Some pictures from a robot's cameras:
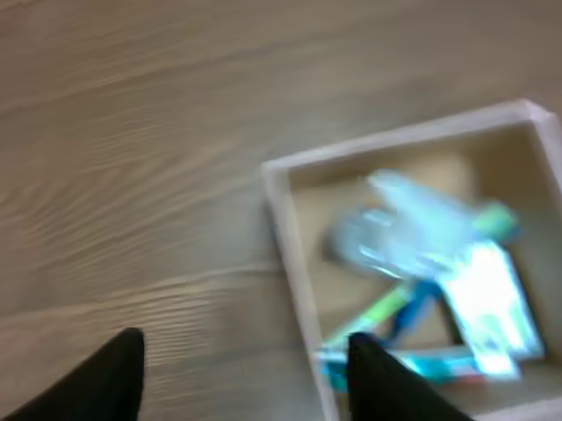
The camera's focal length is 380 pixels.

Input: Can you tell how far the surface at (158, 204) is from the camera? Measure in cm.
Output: 35.6cm
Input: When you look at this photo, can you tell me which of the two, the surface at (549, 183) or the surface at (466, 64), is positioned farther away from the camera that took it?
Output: the surface at (466, 64)
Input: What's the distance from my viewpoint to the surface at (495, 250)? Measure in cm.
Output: 32.2cm
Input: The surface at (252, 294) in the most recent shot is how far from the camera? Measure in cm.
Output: 34.3cm
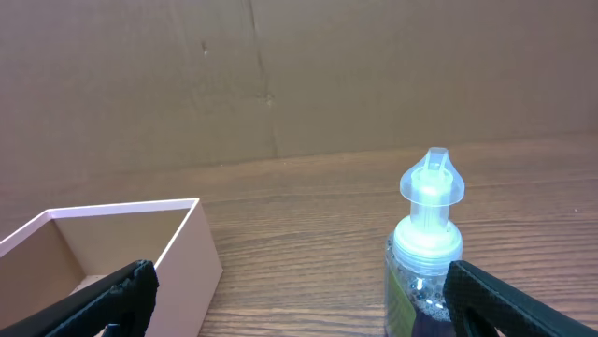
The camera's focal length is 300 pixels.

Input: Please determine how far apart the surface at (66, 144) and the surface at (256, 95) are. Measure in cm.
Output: 44.8cm
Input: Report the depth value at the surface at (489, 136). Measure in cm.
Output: 59.0cm
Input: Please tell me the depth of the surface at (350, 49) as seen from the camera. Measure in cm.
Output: 54.0cm
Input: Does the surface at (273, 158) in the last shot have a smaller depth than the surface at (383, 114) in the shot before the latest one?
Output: no
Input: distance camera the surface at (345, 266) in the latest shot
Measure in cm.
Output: 34.8cm
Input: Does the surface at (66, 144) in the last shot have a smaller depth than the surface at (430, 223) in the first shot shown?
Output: no
